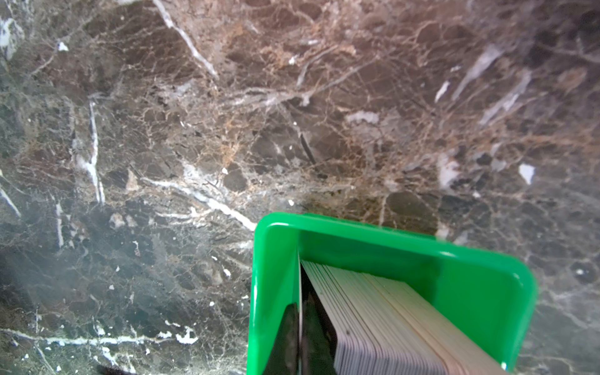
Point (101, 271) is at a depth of 0.179 m.
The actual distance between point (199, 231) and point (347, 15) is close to 0.145 m.
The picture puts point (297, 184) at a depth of 0.121 m.
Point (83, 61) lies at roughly 0.147 m from the camera.
